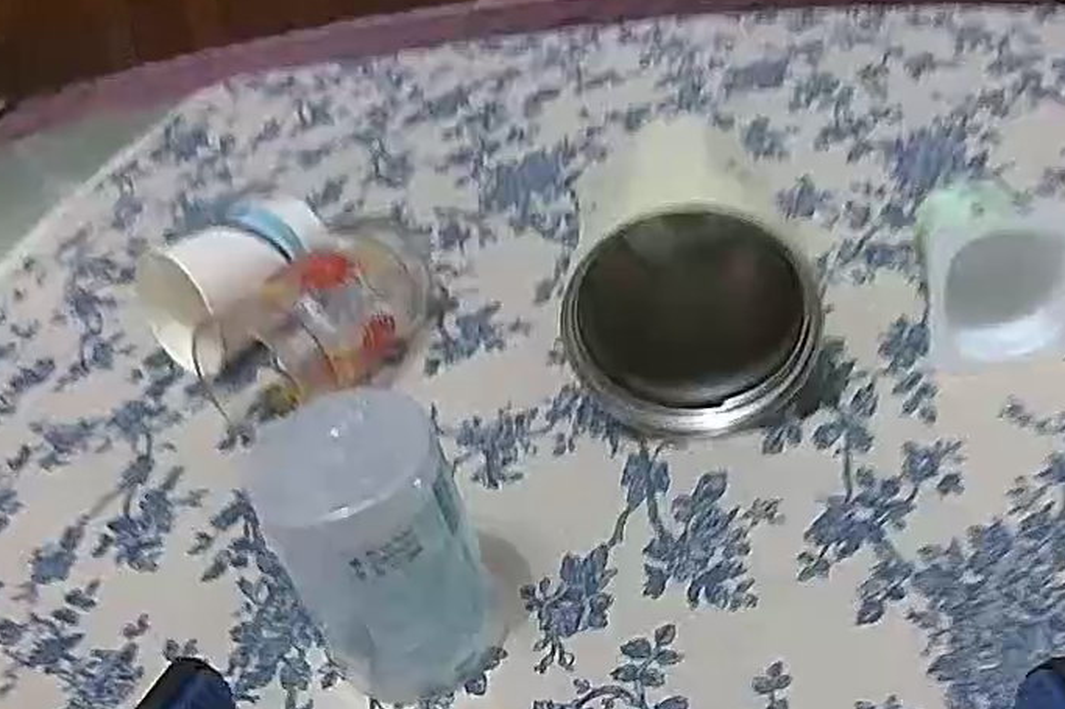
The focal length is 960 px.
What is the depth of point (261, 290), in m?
0.374
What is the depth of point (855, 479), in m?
0.326
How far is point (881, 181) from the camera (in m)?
0.491
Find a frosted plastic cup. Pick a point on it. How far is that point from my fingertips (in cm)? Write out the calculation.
Where the fingertips would meet: at (629, 667), depth ≈ 12.9 cm
Frosted plastic cup: at (356, 496), depth ≈ 24.1 cm
Forward = object depth - fingertip depth = 24.1 - 12.9 = 11.2 cm
Right of the fingertips ≈ -7.0 cm
Down from the fingertips ≈ -1.2 cm
Distance = √(forward² + right² + down²) = √(11.2² + (-7.0)² + (-1.2)²) = 13.3 cm
